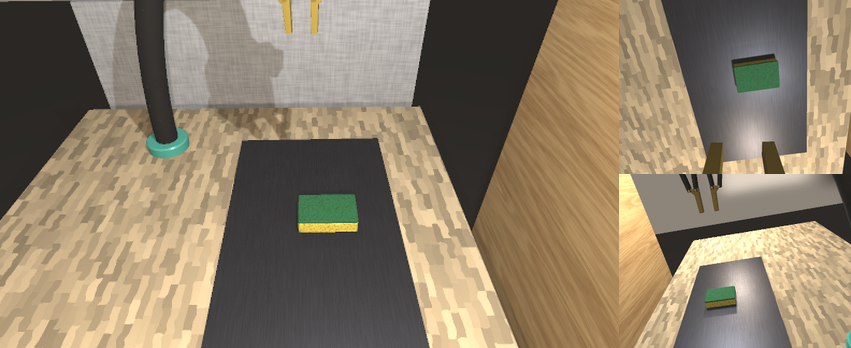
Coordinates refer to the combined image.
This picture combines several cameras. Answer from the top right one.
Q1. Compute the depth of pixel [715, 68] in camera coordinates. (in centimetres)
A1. Depth: 43.3cm.

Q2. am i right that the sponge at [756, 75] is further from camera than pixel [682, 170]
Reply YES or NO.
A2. NO

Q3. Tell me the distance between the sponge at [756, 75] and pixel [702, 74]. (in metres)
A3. Just about 0.138m.

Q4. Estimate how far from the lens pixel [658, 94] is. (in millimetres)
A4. 464mm from the camera.

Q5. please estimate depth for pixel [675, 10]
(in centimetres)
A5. About 38.1cm from the camera.

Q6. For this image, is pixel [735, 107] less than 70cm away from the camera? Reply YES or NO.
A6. YES

